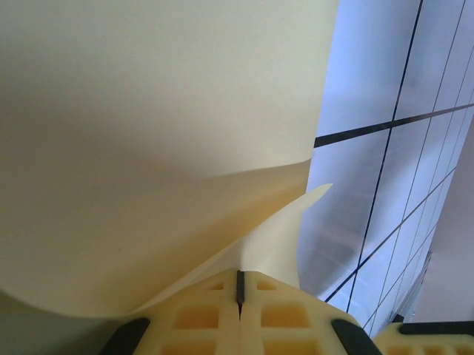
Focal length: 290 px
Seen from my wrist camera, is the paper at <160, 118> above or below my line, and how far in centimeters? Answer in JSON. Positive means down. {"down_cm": -5.7}
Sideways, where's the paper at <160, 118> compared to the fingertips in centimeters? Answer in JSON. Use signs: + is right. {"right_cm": -1.6}
